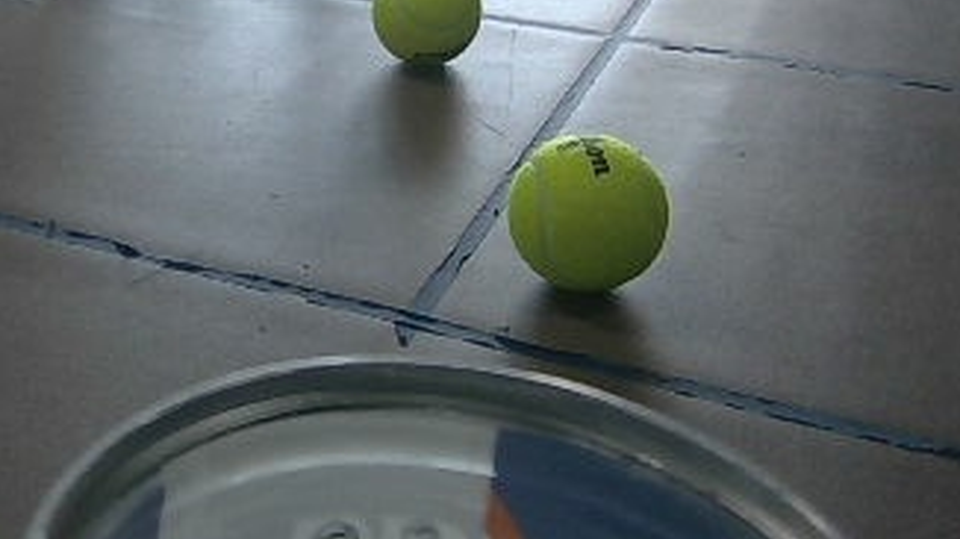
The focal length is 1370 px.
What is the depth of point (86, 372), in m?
0.524
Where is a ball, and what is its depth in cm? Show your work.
Pixel: (587, 210)
Endpoints: (507, 215), (666, 215)
Size in the image = 666 - 507 = 159 px
Real size ≈ 6.5 cm
Distance from the camera = focal length × real size / size in the image = 1370 × 6.5 / 159 = 56.0 cm
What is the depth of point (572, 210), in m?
0.562
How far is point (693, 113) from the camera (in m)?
0.786
